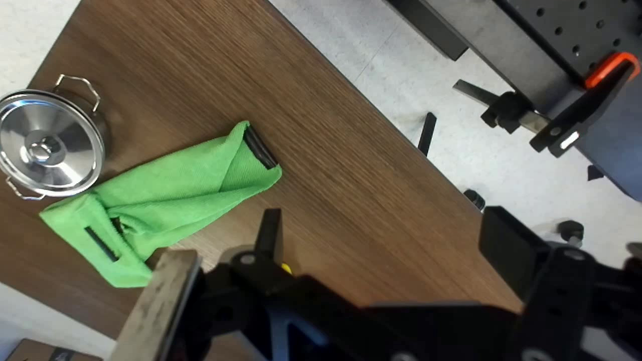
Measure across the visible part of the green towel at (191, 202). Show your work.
Real size ≈ 23.8 cm
Edges: (80, 253), (278, 164)
Size in the image = sqrt((278 - 80)^2 + (253 - 164)^2) = 217 px
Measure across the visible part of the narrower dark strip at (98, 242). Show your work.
Real size ≈ 4.8 cm
Edges: (85, 227), (116, 261)
Size in the image = sqrt((116 - 85)^2 + (261 - 227)^2) = 46 px
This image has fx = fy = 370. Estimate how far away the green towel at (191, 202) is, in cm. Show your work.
Distance from the camera = focal length * real size / size in the image = 370 * 23.8 / 217 = 40.6 cm
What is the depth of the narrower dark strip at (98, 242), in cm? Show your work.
Distance from the camera = focal length * real size / size in the image = 370 * 4.8 / 46 = 38.6 cm
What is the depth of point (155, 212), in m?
0.39
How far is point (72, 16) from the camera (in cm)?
31.8
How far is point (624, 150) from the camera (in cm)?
39.5
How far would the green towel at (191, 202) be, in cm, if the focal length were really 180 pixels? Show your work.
Distance from the camera = focal length * real size / size in the image = 180 * 23.8 / 217 = 19.7 cm
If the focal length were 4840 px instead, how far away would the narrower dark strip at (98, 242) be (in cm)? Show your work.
Distance from the camera = focal length * real size / size in the image = 4840 * 4.8 / 46 = 505.0 cm
